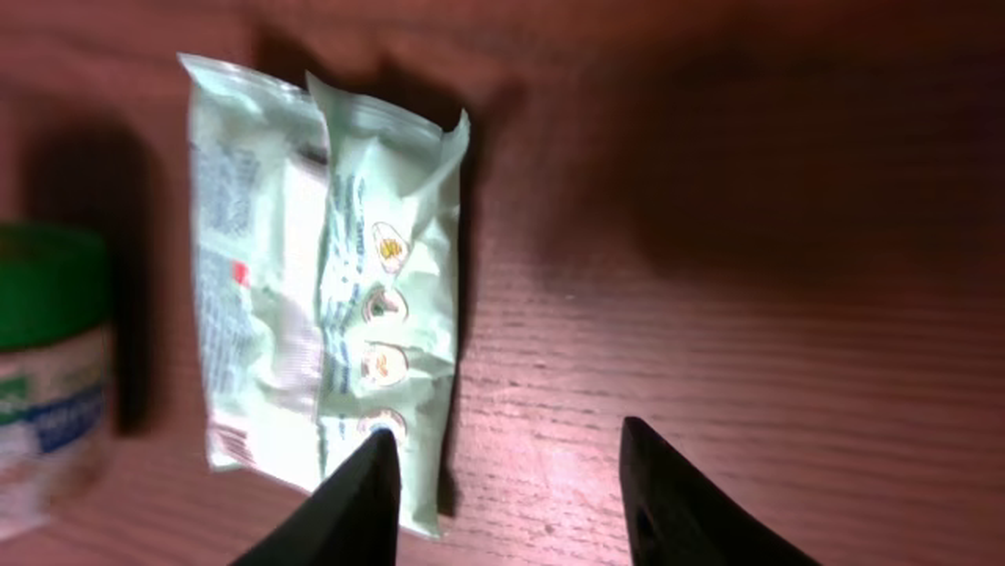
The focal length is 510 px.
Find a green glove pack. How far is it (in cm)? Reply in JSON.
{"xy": [325, 194], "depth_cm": 12.0}
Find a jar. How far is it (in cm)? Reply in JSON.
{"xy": [54, 258], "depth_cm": 14.4}
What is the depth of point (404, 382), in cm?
13.6
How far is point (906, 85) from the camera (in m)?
0.110
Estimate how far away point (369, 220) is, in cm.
12.2
